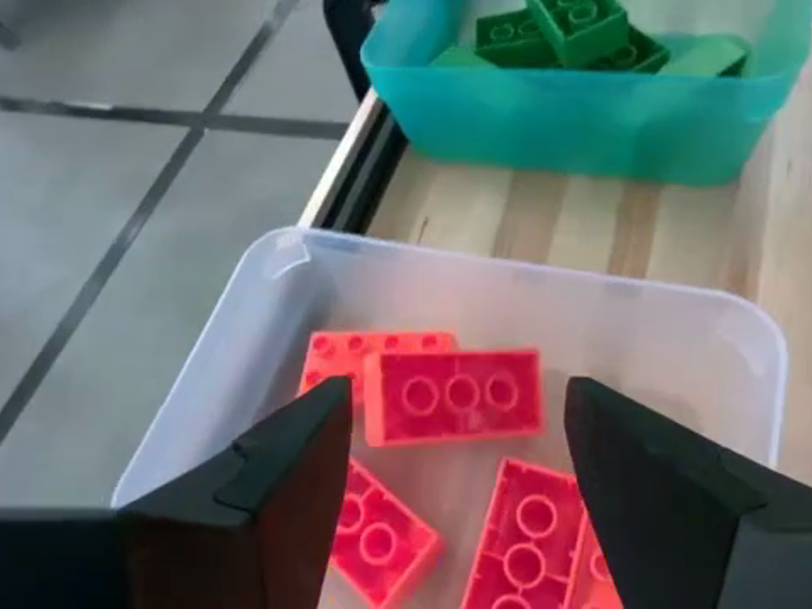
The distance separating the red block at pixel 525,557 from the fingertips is 0.100 m.
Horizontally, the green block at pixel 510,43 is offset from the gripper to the right.
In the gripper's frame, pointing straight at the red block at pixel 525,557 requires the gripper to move down.
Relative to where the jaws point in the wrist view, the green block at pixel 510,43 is 0.091 m up.
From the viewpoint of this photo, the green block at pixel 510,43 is 0.302 m away.
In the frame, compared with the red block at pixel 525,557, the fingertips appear higher.
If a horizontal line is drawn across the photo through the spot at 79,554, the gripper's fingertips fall above it.
